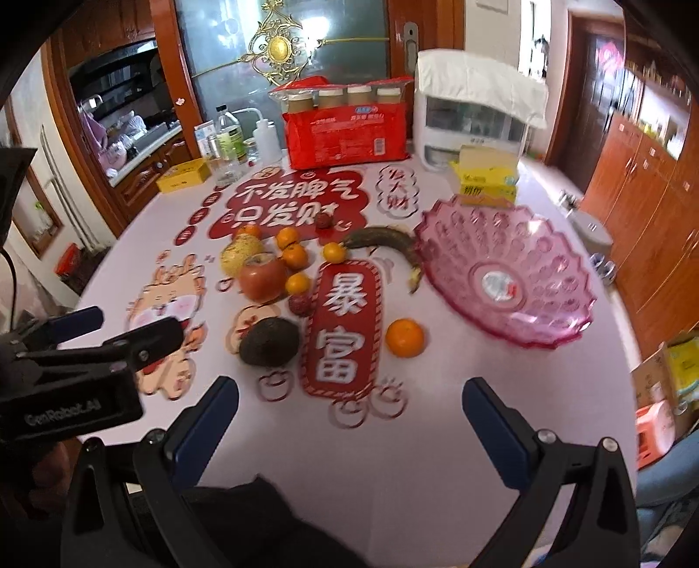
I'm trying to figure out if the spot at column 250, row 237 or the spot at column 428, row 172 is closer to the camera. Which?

the spot at column 250, row 237

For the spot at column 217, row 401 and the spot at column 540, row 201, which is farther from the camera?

the spot at column 540, row 201

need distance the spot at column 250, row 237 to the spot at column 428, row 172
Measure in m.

0.434 metres

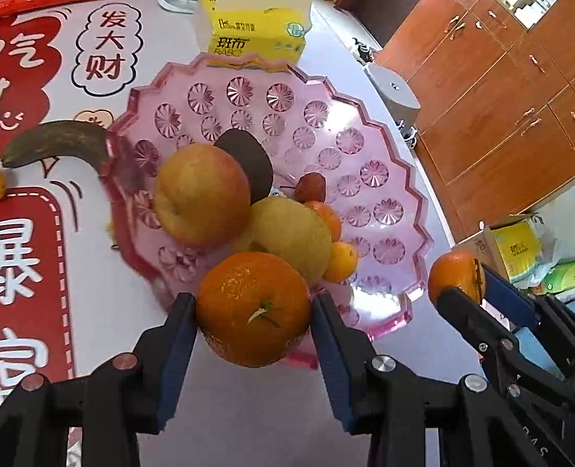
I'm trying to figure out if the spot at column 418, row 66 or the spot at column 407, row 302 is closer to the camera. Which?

the spot at column 407, row 302

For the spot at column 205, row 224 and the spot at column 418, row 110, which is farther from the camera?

the spot at column 418, row 110

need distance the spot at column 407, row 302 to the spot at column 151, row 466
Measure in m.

0.223 metres

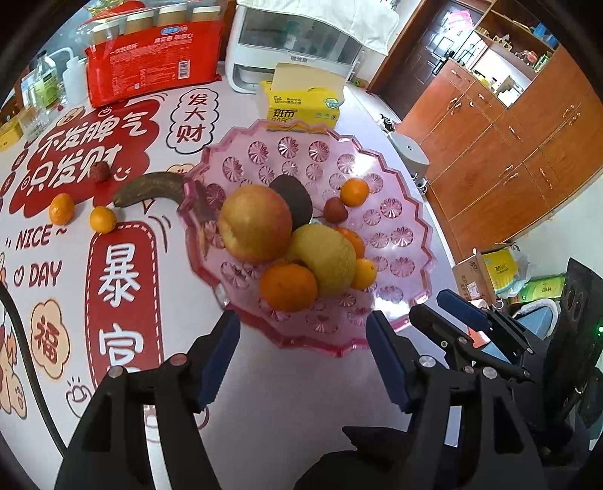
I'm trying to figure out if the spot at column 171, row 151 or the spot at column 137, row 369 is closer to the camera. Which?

the spot at column 137, row 369

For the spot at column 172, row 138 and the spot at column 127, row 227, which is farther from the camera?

the spot at column 172, row 138

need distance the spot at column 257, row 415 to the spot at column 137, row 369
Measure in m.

0.125 metres

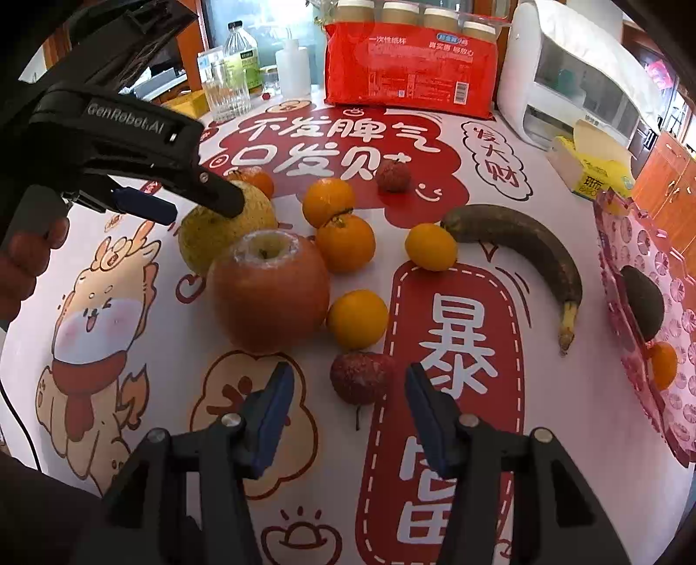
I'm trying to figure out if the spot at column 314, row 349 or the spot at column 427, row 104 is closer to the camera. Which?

the spot at column 314, row 349

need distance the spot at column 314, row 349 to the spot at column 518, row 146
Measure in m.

0.421 metres

